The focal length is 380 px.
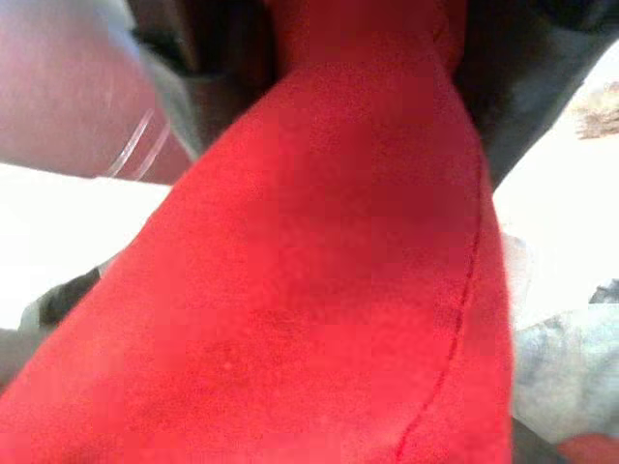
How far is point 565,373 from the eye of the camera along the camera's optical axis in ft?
2.290

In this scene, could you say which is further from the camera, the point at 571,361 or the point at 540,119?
the point at 571,361

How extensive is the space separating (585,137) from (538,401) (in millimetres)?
486

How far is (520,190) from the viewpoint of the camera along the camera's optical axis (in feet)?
2.164

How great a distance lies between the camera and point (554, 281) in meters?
0.675

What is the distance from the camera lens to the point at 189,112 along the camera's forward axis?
2.24 inches

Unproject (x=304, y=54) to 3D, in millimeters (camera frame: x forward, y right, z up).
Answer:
(55, -1, 26)

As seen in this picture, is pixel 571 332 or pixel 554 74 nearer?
pixel 554 74

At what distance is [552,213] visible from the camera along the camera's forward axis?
25.99 inches

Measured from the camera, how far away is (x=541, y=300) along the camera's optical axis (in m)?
0.681

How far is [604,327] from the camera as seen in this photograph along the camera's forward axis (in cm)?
68.2

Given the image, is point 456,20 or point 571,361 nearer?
point 456,20

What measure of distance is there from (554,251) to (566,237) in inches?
1.25

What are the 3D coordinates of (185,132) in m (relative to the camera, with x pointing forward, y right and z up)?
(0.064, -0.021, 0.018)

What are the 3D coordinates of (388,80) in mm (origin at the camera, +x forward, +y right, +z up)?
(54, 11, 22)

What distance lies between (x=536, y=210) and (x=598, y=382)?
0.346m

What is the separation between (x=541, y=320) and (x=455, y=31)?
76.8cm

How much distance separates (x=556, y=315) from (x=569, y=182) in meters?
0.240

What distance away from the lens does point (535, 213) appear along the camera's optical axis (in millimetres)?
662

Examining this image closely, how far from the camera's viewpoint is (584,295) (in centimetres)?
67.6

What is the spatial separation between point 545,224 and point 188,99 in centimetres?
74.5
